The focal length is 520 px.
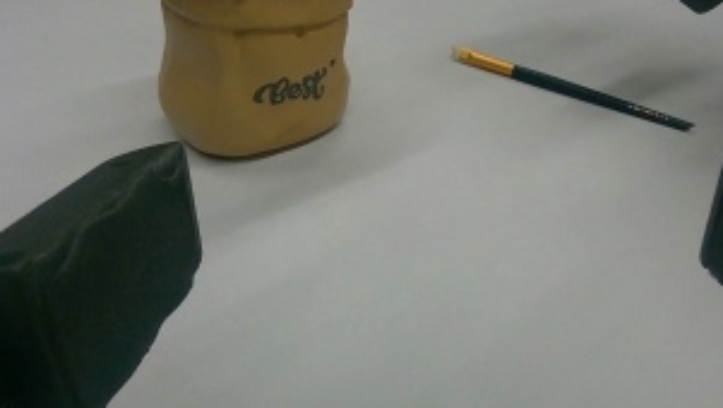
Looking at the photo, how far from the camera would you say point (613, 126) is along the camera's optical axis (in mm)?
282

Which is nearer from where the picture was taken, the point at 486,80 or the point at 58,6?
the point at 486,80

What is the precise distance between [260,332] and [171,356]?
0.026 meters

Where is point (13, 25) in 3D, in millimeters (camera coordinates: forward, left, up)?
(322, 203, 105)

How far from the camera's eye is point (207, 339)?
165 millimetres

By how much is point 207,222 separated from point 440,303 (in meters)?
0.093

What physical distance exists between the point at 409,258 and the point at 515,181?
0.074 metres

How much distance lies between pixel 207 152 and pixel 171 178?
154 mm

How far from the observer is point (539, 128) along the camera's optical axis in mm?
275

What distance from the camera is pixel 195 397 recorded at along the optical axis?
0.150 meters

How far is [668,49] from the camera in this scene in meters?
0.381

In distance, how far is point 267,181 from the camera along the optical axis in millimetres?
225

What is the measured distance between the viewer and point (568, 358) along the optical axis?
0.536 ft

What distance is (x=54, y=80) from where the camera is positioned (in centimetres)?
27.6

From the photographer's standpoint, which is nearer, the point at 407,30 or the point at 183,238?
the point at 183,238

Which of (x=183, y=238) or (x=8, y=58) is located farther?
(x=8, y=58)

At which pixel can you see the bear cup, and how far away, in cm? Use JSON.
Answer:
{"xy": [253, 42], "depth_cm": 20.0}

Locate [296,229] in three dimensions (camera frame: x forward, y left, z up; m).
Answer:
(0.203, 0.024, -0.009)
